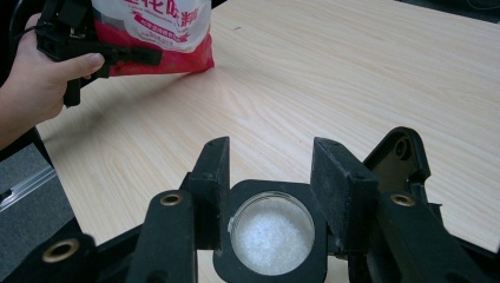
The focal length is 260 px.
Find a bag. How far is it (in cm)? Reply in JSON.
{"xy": [160, 25], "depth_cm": 31.2}
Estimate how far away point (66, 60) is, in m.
0.295
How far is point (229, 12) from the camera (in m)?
0.533
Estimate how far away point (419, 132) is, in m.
0.292
